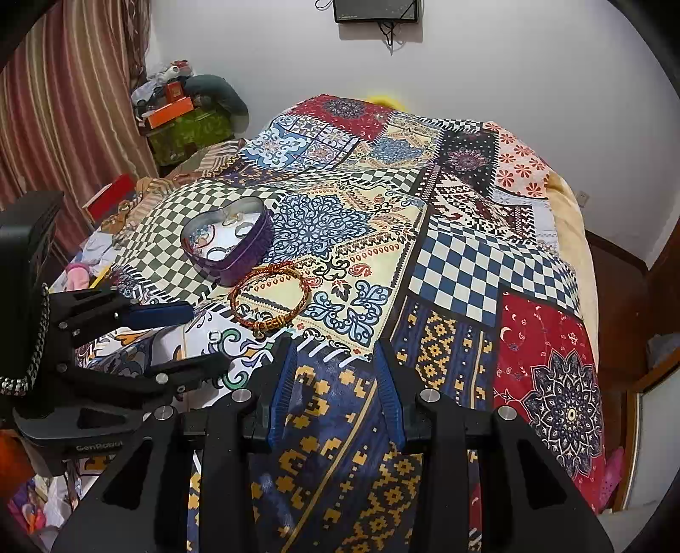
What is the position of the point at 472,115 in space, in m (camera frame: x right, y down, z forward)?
(0.696, -0.819, 0.967)

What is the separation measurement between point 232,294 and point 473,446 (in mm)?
182

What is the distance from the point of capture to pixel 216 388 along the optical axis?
0.467 ft

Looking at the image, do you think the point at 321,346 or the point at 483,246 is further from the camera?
the point at 483,246

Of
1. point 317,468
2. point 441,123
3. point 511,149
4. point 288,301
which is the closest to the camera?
point 317,468

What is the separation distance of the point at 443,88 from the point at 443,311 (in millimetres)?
1286

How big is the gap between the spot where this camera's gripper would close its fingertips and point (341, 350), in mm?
31

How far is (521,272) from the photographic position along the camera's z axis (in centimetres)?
21.6

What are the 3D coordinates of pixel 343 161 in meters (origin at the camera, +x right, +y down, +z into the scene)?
(0.025, -0.240, 0.491)

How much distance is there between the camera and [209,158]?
956 mm

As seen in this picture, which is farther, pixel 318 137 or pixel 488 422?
pixel 318 137

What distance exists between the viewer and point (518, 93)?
75.1 centimetres

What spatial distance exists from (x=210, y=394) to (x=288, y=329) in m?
0.067

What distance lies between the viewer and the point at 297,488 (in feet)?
0.312

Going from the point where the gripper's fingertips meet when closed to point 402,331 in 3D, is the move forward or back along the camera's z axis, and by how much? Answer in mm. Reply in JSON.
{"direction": "forward", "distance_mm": 51}

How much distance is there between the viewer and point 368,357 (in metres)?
0.158

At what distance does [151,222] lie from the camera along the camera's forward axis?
317mm

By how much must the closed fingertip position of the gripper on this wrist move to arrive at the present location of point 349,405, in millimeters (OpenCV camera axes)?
(9, 32, 4)

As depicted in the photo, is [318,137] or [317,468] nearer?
[317,468]

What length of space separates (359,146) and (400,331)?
478 millimetres

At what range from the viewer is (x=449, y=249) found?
220mm

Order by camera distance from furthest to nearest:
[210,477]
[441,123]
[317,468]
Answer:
1. [441,123]
2. [317,468]
3. [210,477]

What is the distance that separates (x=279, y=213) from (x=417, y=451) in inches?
10.96

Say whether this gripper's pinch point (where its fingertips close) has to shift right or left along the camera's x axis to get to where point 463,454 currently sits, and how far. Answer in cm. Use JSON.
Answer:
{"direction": "right", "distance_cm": 3.3}

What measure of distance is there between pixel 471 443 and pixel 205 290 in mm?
248

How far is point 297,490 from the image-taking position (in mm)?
95

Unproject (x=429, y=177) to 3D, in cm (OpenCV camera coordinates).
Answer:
(15.1, -16.0, 36.1)
